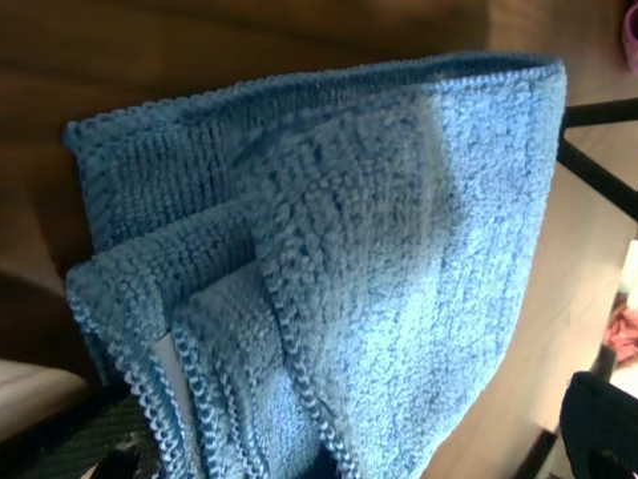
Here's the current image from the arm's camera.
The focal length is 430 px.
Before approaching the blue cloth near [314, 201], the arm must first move one centimetre left and four centimetres up.
